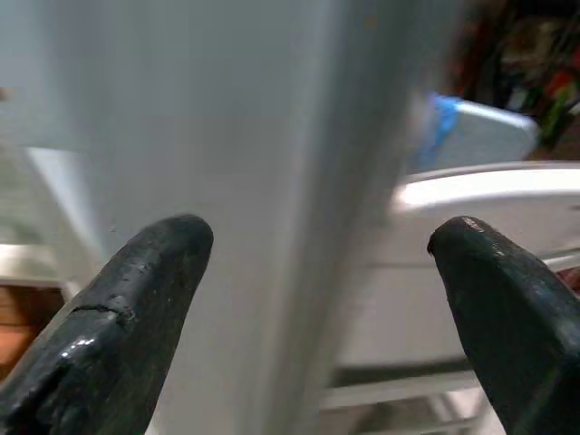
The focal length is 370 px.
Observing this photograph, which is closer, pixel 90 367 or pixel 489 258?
pixel 90 367

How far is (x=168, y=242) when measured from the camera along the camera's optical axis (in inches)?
3.05

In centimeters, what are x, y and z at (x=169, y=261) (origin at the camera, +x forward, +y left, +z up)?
(7.4, 2.4, -1.0)

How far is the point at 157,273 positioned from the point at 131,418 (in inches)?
1.01

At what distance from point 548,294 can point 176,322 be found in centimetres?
7.3

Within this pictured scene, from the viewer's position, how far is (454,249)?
8.8 cm

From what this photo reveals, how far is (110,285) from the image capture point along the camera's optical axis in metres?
0.063

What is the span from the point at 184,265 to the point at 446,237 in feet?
0.214

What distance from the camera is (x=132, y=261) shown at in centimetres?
6.9

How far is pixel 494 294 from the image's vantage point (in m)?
0.073

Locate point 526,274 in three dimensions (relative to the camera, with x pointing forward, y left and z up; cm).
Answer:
(6.7, -4.4, -1.1)

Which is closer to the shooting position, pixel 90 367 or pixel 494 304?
pixel 90 367

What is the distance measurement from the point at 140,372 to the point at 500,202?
0.268 meters

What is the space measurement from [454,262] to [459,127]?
64.7cm

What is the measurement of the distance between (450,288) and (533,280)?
0.026 meters

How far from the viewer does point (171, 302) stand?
7.4cm

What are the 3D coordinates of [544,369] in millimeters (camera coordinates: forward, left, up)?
(61, -43, -26)

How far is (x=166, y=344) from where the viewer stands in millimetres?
74

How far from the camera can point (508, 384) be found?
6.9cm

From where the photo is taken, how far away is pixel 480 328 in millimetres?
78
